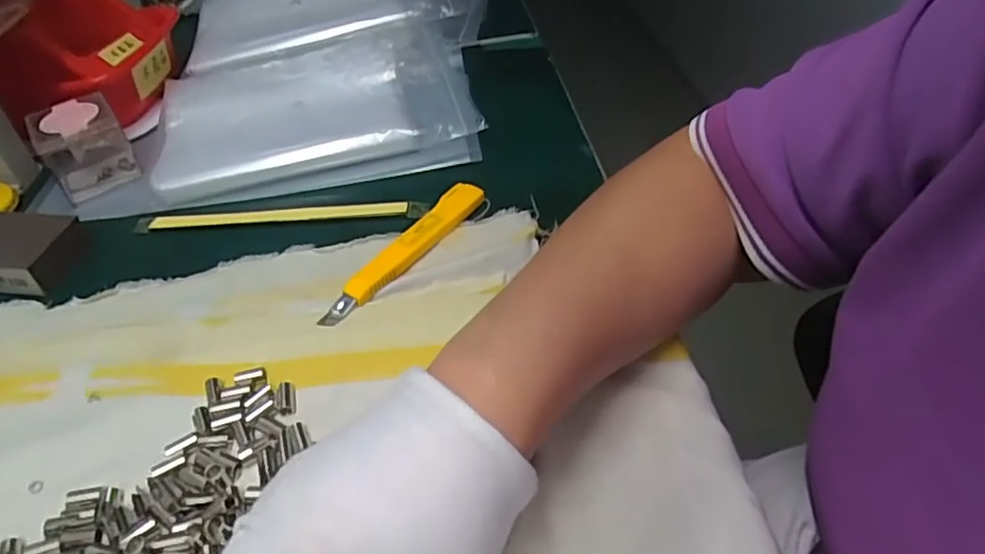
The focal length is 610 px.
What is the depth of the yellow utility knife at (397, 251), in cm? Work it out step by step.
Opposite edges: (322, 325), (477, 186)
Actual size parallel to the image plane: about 12.4 cm
Size in the image = sqrt((477 - 322)^2 + (325 - 186)^2) = 208 px
Depth = focal length * actual size / size in the image = 610 * 12.4 / 208 = 36.4 cm
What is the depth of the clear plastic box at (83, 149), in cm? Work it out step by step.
Opposite edges: (59, 103), (102, 193)
Actual size parallel to the image plane: about 7.4 cm
Size in the image = sqrt((102 - 59)^2 + (193 - 103)^2) = 100 px
Depth = focal length * actual size / size in the image = 610 * 7.4 / 100 = 45.1 cm
